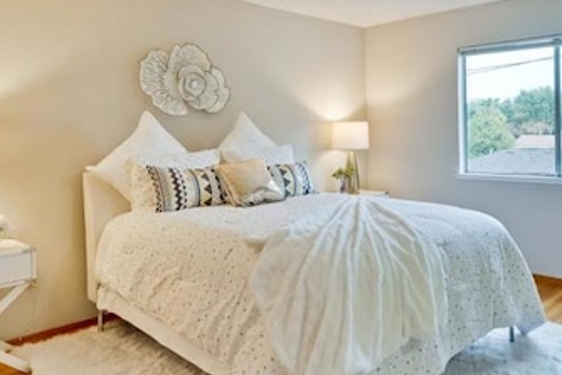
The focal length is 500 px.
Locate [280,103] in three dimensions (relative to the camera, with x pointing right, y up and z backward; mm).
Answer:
(17, 795, -4689)

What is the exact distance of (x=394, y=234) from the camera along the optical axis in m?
2.28

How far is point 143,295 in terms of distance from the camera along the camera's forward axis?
3010mm

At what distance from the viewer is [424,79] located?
4717 mm

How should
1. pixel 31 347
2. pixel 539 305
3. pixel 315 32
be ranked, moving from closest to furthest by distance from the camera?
pixel 539 305
pixel 31 347
pixel 315 32

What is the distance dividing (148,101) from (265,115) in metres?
1.05

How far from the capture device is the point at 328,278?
199 cm

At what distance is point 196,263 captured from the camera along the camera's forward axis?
2647 mm

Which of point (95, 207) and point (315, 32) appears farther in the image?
point (315, 32)

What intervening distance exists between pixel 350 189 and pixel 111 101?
2.27m

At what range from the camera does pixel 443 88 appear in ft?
15.0

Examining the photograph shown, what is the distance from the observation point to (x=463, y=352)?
2770 mm

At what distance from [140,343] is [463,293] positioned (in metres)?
2.01

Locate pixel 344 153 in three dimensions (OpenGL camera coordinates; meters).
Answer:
(0.69, 0.36, -5.21)

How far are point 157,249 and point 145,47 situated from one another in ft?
5.60

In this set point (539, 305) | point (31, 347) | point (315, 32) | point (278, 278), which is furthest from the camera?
point (315, 32)

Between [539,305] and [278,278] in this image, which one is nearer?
[278,278]

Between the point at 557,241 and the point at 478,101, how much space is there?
1442 millimetres

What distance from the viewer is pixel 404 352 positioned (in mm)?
2175

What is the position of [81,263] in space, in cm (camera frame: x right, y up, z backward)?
(-131, -50, -376)

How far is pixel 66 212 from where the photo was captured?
3676 mm

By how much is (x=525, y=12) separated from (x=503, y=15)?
202 mm
